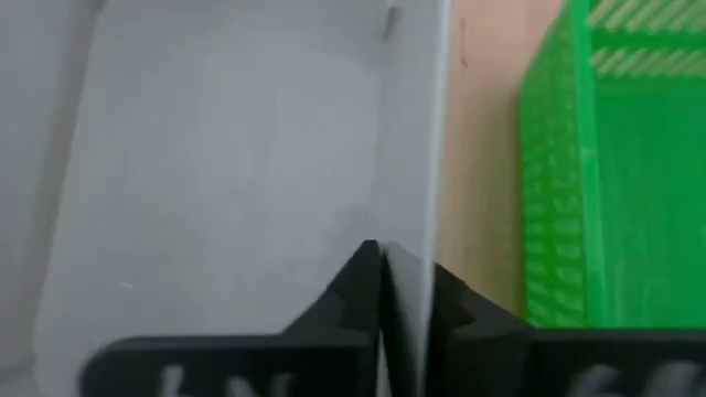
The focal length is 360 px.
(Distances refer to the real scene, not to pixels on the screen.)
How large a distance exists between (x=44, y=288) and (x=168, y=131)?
0.268ft

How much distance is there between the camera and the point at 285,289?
5.79 inches

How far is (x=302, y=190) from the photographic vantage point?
15.2cm

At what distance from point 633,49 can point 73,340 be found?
27.3 cm

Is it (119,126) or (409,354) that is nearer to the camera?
(409,354)

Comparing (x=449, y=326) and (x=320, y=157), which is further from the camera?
(x=320, y=157)

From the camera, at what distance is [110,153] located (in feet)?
0.50

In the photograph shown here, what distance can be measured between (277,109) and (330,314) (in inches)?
4.51

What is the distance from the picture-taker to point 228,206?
0.15m

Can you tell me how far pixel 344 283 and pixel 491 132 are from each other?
112 mm

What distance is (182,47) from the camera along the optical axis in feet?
0.52

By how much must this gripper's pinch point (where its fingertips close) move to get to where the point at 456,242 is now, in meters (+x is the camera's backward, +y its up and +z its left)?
(-0.039, 0.001, -0.032)

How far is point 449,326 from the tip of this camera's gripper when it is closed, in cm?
4.8

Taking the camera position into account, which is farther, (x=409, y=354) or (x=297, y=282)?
(x=297, y=282)

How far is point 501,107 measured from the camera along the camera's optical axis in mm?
157

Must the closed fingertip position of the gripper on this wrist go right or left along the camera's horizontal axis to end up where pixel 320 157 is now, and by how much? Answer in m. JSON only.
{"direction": "left", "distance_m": 0.024}

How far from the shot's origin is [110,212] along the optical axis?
0.15 metres

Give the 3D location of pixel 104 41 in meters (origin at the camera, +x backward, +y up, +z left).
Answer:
(-0.158, 0.071, 0.111)

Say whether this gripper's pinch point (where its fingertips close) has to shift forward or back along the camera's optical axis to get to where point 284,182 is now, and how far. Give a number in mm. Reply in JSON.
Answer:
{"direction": "forward", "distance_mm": 43}

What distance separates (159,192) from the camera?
15.1 centimetres

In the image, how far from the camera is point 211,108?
0.509 feet

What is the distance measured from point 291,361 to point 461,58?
15.8 centimetres

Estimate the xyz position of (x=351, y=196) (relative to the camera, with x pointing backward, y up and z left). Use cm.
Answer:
(-15.2, 0.1, 0.1)

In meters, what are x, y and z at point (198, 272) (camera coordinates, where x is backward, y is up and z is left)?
(-0.147, -0.030, 0.064)
